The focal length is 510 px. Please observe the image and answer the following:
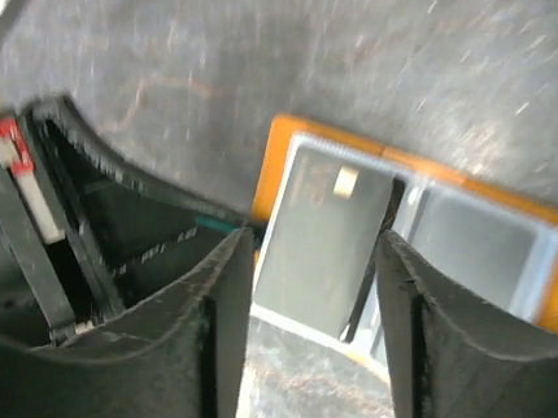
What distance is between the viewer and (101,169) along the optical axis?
0.22m

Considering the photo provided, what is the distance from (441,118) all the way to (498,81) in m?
0.03

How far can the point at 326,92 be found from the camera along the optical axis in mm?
261

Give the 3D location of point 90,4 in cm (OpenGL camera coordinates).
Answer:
(-14.1, 15.3, -38.3)

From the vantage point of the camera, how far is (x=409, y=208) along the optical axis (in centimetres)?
22.0

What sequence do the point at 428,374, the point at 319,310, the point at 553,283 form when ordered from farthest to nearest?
the point at 319,310 > the point at 553,283 > the point at 428,374

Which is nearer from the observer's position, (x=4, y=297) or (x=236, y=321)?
(x=236, y=321)

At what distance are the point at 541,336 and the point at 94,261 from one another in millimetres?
193

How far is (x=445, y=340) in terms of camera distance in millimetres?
75

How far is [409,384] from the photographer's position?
0.10 m

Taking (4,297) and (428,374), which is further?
(4,297)

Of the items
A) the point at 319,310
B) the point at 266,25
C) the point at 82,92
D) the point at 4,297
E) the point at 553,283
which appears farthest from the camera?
the point at 82,92

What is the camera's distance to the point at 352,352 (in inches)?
9.91

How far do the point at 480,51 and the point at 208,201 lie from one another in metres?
0.15

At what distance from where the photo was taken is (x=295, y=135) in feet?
0.81

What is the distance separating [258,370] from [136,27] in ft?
0.79

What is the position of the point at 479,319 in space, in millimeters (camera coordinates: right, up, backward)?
(33, -18, -82)

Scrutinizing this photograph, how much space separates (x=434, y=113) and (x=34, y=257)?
17.8 cm

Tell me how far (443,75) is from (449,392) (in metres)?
0.18

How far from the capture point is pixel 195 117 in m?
0.32

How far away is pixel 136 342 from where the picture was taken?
77 millimetres

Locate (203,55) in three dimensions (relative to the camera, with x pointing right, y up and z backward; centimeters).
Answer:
(-4.7, 9.5, -31.4)

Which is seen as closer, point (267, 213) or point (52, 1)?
point (267, 213)
